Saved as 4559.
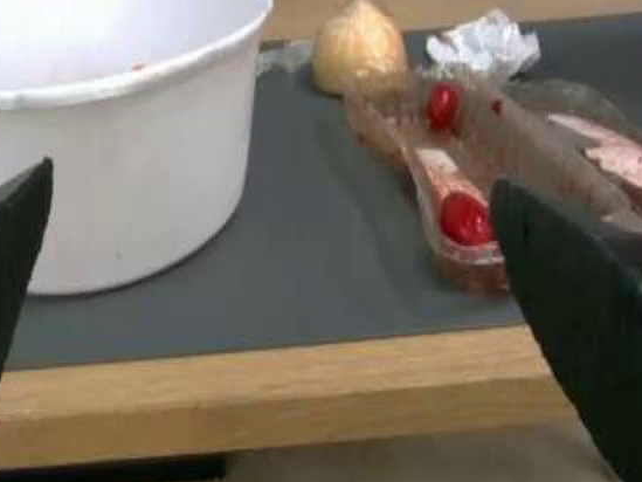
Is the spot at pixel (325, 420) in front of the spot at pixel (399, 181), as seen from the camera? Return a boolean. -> true
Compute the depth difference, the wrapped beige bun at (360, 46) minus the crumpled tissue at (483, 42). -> -9.0 centimeters
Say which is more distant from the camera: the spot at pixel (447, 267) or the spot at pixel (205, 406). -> the spot at pixel (447, 267)
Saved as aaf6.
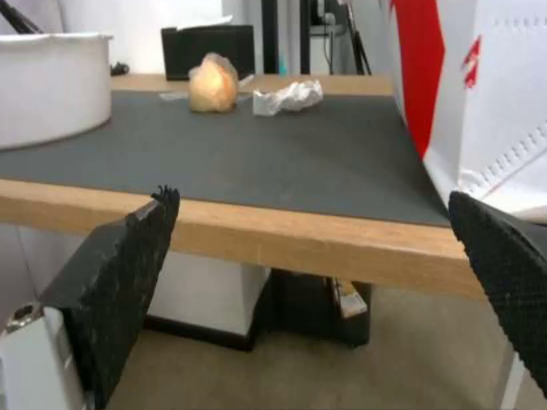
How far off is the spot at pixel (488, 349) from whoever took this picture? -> 114.3 centimeters
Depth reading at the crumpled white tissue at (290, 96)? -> 47.5 centimeters
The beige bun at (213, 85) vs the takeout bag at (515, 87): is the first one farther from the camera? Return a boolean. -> true
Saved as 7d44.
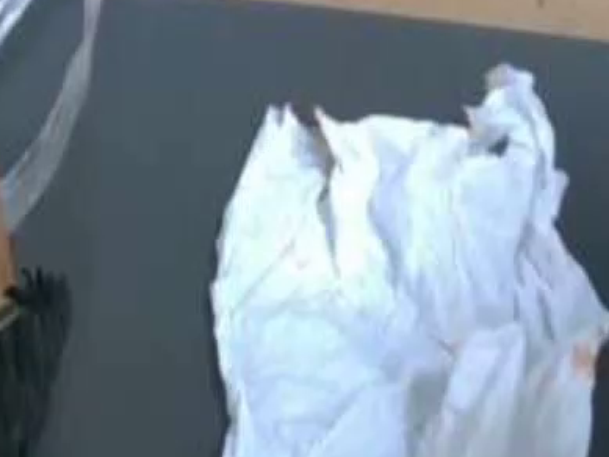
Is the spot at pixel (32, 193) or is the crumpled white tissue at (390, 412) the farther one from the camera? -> the spot at pixel (32, 193)
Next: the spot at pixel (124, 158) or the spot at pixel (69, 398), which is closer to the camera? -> the spot at pixel (69, 398)
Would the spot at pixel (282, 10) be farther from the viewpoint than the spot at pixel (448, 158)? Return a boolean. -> true
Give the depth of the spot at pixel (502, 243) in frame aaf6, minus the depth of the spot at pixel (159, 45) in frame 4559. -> -31.5 centimeters
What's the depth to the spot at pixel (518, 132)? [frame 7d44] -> 19.8 centimeters
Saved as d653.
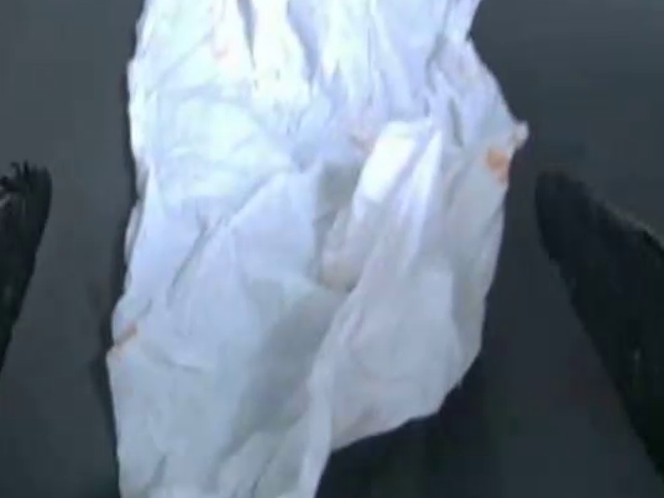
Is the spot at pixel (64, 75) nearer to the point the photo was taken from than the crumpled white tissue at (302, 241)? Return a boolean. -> false
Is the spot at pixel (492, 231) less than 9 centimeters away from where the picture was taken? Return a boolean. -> false
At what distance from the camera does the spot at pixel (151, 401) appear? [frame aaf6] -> 105.9 centimeters
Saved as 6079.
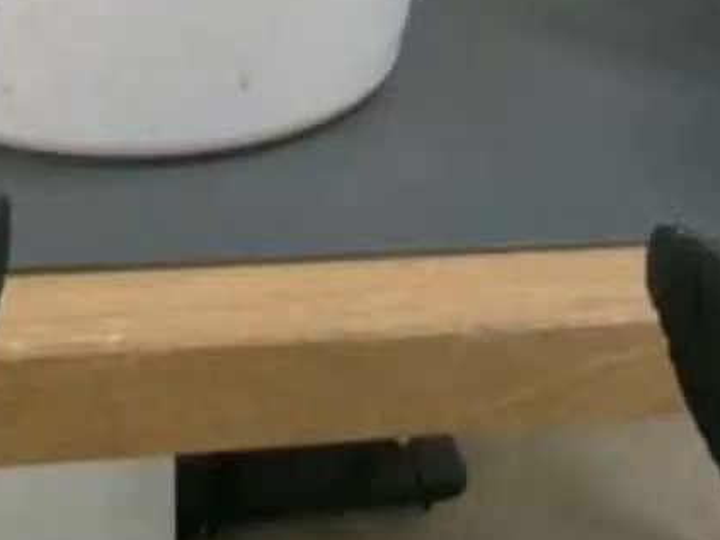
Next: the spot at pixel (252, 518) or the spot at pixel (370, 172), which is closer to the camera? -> the spot at pixel (370, 172)
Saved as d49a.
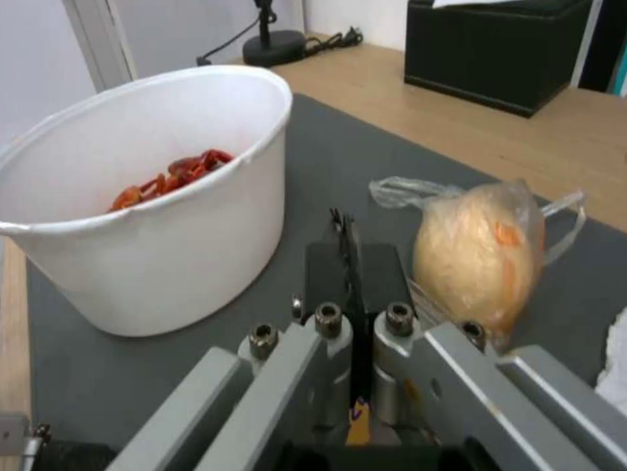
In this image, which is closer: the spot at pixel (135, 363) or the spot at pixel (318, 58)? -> the spot at pixel (135, 363)
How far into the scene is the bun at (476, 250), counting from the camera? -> 19.5 centimeters
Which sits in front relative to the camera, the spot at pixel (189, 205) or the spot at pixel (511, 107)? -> the spot at pixel (189, 205)
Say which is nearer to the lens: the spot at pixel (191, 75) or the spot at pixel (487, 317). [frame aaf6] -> the spot at pixel (191, 75)
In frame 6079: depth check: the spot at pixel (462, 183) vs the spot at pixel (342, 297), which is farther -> the spot at pixel (462, 183)
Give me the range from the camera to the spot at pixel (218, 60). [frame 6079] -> 20.5 centimeters
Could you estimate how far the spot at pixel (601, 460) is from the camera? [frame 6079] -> 143.0 centimeters
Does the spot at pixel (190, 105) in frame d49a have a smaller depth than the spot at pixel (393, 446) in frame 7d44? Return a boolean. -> false
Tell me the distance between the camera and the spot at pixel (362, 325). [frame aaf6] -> 120.4 centimeters
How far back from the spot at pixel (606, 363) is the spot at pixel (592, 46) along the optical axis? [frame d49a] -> 35.9 centimeters
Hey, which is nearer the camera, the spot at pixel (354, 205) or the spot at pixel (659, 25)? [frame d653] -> the spot at pixel (354, 205)
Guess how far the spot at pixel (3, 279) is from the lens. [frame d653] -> 9.8 centimeters
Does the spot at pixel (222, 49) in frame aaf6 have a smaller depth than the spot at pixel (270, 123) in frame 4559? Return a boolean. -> false
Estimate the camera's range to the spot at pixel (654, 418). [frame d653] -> 10.1 centimeters
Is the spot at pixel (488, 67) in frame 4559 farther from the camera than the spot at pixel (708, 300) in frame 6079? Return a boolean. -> true
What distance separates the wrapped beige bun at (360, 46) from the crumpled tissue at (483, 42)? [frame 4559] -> 14.9 centimeters
